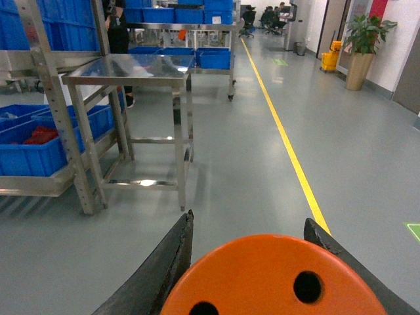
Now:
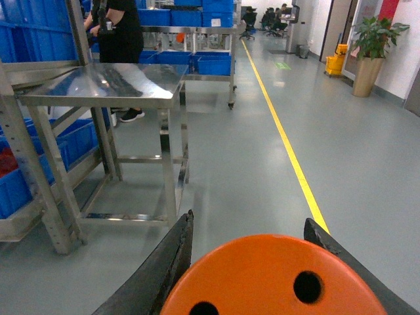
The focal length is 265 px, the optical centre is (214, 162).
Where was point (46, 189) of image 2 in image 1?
[78, 156]
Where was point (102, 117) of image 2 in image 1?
[118, 101]
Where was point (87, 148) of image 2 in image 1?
[104, 130]
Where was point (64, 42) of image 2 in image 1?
[88, 36]
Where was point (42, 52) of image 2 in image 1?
[73, 43]
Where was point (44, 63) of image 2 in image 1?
[76, 52]
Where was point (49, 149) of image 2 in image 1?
[82, 122]
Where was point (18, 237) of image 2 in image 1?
[57, 194]
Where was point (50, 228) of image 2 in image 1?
[79, 190]
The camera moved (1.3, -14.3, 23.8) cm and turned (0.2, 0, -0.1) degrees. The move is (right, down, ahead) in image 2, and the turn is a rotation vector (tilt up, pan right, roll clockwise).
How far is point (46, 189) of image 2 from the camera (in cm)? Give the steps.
Same point in image 1: (78, 156)
Lens distortion: small
With the camera's turn undone = (78, 156) rotated by (-0.2, 0, 0.1) degrees = (78, 157)
Shift in x = 78 - 46 = 32 px
Pixels from centre = 78 - 214 = -136 px
Depth = (focal length * move right - pixels from centre * move ahead) / shift = (265 * 1.3 - (-136) * 23.8) / 32 = (344.5 - (-3236.8)) / 32 = 3581.3 / 32 = 111.9 cm
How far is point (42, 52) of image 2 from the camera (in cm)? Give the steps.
Same point in image 1: (73, 43)
Lens distortion: small
With the camera's turn undone = (73, 43) rotated by (-0.2, 0, 0.1) degrees = (73, 44)
Shift in x = 73 - 42 = 31 px
Pixels from centre = 73 - 214 = -141 px
Depth = (focal length * move right - pixels from centre * move ahead) / shift = (265 * 1.3 - (-141) * 23.8) / 31 = (344.5 - (-3355.8)) / 31 = 3700.3 / 31 = 119.4 cm
